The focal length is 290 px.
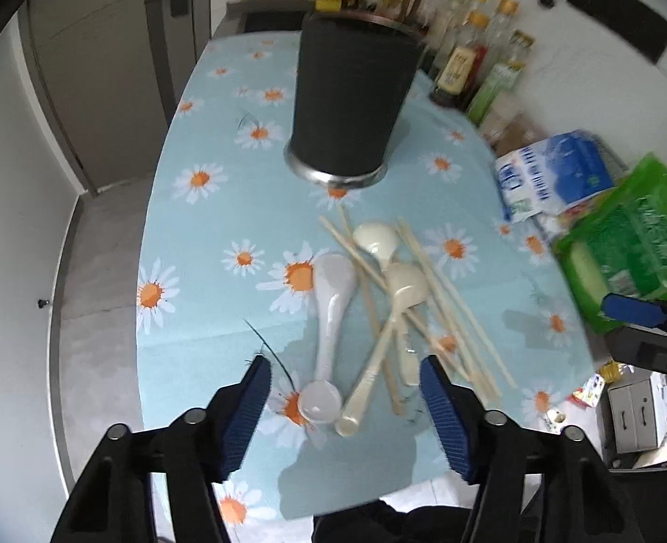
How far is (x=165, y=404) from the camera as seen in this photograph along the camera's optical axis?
6.88 inches

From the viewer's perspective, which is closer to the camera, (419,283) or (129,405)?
(419,283)

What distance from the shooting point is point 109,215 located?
1229mm

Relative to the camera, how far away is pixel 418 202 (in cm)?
29.9

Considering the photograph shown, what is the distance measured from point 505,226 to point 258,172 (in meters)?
0.296

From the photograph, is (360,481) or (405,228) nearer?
(360,481)

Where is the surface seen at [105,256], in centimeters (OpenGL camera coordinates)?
(-116.5, 9.8, -112.6)

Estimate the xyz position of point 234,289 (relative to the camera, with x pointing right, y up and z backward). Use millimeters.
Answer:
(-81, -14, -226)

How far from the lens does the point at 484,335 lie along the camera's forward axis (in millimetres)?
236

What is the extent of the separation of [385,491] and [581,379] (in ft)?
0.854

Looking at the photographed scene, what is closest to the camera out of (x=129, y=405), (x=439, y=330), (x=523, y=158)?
(x=439, y=330)

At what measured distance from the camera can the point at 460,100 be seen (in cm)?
41.7

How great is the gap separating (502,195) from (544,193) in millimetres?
62

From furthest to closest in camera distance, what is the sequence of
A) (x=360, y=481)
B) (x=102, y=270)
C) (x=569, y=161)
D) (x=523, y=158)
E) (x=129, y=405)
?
(x=102, y=270) → (x=129, y=405) → (x=523, y=158) → (x=569, y=161) → (x=360, y=481)

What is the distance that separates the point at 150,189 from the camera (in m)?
1.339

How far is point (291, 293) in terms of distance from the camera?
0.759ft

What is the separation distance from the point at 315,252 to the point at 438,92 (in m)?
0.391

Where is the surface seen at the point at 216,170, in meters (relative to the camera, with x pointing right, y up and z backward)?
(-0.129, 0.112, -0.285)

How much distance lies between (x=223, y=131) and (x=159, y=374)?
29.0cm

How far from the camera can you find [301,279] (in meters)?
0.239

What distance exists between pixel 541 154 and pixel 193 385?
461mm

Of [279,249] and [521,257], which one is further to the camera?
[521,257]

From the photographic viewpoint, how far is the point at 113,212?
1246 millimetres
